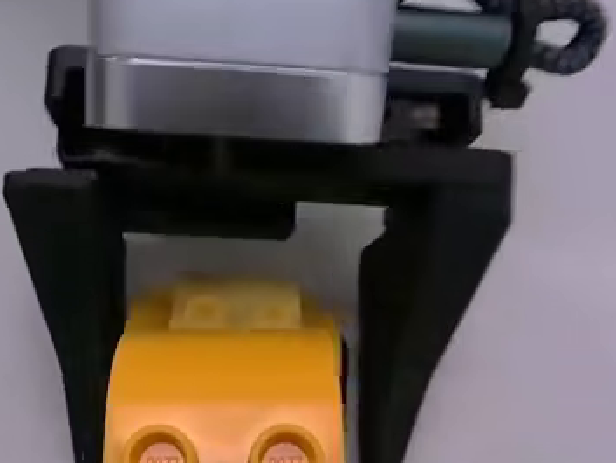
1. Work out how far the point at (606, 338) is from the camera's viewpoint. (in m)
The camera is 0.230 meters from the point at (606, 338).
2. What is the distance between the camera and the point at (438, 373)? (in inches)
Roughly 8.3 inches from the viewpoint.
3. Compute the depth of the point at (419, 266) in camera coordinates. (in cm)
About 15.7 centimeters.
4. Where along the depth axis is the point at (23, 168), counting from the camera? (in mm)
I'd say 236 millimeters.
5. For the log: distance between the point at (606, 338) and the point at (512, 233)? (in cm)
I'd say 4.8 centimeters.
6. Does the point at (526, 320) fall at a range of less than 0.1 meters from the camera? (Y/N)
N.
